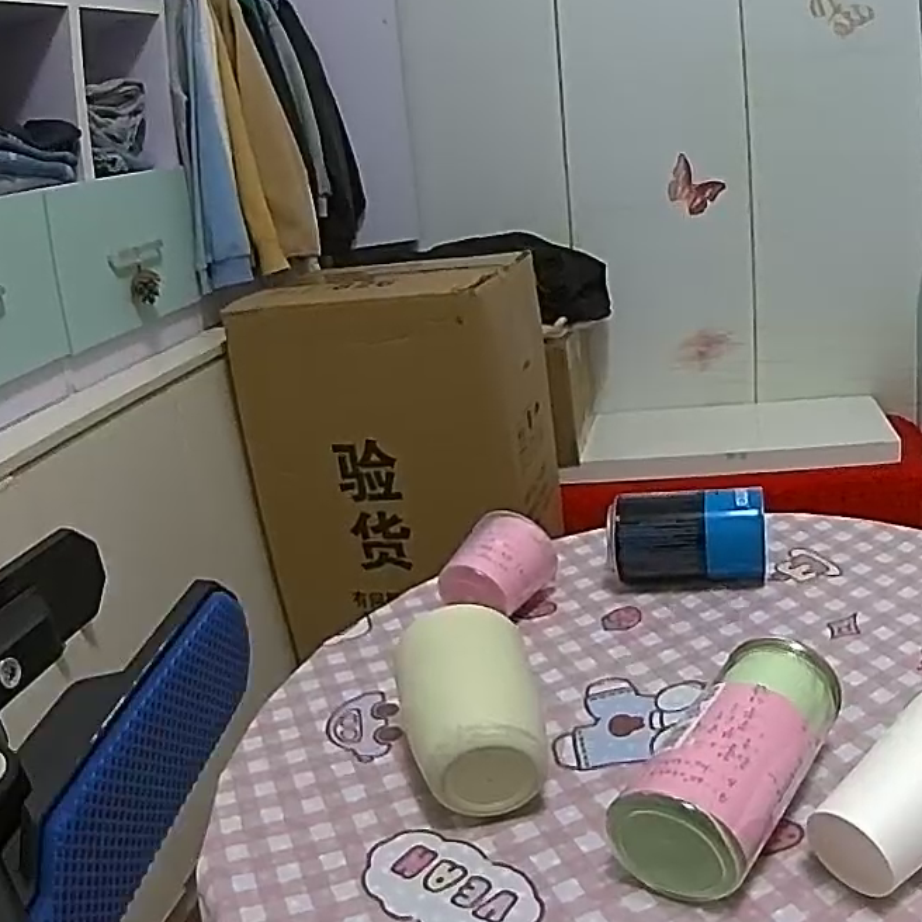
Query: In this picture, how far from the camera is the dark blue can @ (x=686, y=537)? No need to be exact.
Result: 59 centimeters or so.
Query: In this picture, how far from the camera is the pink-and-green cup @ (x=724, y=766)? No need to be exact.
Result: 34 centimeters or so.
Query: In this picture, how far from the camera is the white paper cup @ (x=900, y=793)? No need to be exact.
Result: 31 centimeters or so.
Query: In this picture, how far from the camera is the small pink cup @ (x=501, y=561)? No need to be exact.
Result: 58 centimeters or so.
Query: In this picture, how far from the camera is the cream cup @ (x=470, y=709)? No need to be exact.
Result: 39 centimeters or so.
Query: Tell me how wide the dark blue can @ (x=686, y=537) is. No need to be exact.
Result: I'd say 7 centimeters.
